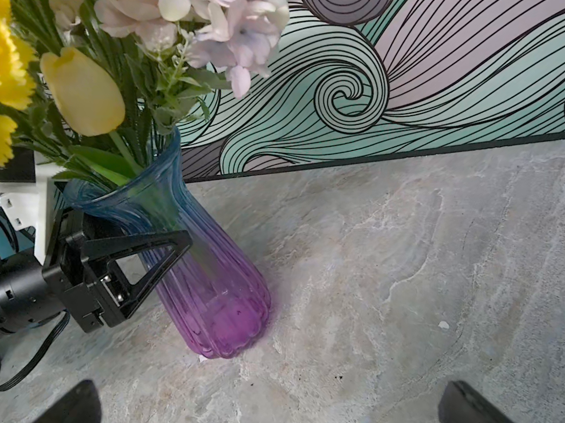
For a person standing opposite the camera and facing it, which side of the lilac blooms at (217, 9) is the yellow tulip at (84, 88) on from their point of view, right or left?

right

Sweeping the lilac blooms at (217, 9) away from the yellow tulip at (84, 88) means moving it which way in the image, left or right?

right

